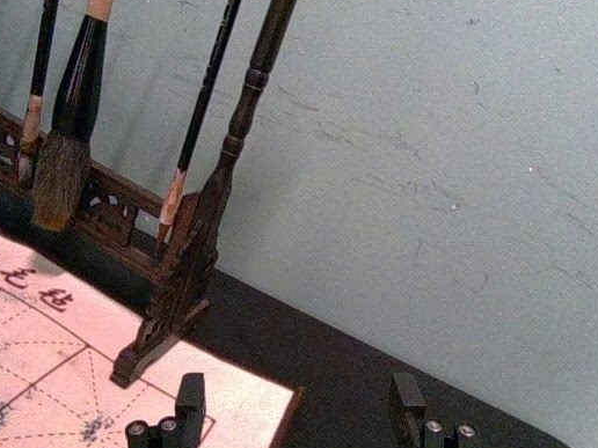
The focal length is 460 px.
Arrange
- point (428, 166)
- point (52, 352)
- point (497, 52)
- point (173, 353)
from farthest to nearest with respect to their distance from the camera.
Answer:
point (428, 166), point (497, 52), point (173, 353), point (52, 352)

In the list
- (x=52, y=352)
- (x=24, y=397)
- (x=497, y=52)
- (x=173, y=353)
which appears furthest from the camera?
(x=497, y=52)

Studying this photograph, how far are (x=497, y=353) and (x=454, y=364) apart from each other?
0.038 meters

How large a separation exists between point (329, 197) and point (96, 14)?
0.740 ft

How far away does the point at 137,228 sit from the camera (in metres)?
0.436

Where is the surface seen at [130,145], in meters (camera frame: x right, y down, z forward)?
(-0.164, -0.077, 0.438)

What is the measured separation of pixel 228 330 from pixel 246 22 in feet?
0.837

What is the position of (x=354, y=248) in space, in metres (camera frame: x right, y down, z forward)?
(0.049, 0.022, 0.411)

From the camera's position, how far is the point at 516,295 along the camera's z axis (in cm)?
38.8

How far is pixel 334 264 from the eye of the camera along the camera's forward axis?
0.420 meters

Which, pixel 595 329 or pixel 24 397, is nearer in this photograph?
pixel 24 397

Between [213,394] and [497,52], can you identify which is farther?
[497,52]

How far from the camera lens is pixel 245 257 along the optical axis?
1.441ft

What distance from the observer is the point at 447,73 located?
13.95 inches

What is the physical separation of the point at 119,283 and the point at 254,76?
213mm

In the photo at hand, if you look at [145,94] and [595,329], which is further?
[145,94]

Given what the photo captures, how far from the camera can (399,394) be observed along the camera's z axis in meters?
0.151

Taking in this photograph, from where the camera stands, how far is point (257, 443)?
28.0 centimetres

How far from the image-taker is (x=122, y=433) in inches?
9.94

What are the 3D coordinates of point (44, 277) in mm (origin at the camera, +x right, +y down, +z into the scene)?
(-195, 41, 338)

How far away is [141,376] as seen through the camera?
0.965 feet

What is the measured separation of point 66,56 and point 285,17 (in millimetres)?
291

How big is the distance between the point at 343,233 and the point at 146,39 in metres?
0.247
